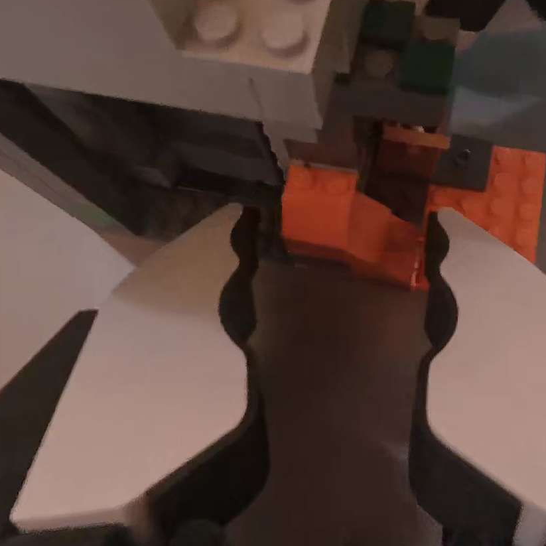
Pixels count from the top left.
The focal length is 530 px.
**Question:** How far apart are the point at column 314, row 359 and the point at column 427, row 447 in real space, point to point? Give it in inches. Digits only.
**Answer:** 3.0

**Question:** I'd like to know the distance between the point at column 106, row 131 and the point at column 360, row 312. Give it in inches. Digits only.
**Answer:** 3.1

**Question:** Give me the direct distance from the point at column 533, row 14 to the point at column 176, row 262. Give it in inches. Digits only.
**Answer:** 3.9

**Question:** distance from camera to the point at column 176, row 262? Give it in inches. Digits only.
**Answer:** 4.2

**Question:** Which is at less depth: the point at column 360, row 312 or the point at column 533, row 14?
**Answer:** point at column 533, row 14

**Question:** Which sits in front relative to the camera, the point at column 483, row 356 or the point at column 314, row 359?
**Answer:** point at column 483, row 356

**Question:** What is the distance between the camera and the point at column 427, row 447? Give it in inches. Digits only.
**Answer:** 2.8

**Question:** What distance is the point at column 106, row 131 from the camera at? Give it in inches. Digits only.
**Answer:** 4.9

